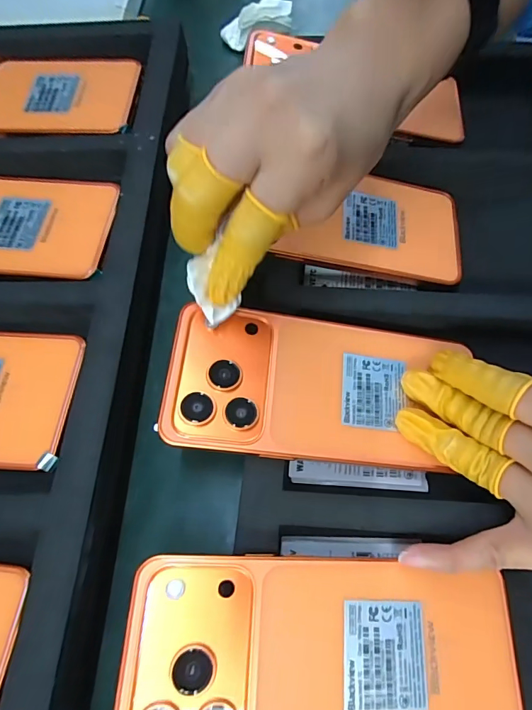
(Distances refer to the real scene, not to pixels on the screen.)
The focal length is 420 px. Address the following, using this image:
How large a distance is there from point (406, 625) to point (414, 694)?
24 mm

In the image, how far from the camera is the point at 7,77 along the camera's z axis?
1.129 ft

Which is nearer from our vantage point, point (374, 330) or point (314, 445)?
point (314, 445)

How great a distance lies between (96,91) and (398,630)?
0.395m

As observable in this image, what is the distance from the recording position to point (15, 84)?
343 millimetres

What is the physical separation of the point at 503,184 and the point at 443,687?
301mm

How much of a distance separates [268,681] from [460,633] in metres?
0.087

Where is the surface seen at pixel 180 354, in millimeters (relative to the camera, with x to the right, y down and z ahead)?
(-40, 1, 208)

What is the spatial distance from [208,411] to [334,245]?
0.416 ft

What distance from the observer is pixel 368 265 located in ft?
0.820

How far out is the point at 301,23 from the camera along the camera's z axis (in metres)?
0.399

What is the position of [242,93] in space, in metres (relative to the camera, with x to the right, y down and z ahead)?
(-0.007, -0.100, 0.169)

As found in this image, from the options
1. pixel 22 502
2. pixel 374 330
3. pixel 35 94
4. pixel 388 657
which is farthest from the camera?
pixel 35 94

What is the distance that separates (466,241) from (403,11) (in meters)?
0.135

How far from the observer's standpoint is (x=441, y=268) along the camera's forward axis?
0.254m

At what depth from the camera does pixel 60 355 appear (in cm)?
24.1

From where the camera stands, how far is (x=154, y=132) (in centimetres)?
29.7

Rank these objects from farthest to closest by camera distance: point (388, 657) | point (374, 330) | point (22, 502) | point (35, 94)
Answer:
point (35, 94) → point (374, 330) → point (22, 502) → point (388, 657)

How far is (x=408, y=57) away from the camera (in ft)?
0.648

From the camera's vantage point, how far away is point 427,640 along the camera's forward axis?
16.3cm

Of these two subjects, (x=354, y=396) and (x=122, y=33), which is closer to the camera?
(x=354, y=396)

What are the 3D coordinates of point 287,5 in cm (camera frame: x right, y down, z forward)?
(2.3, -29.9, 37.9)
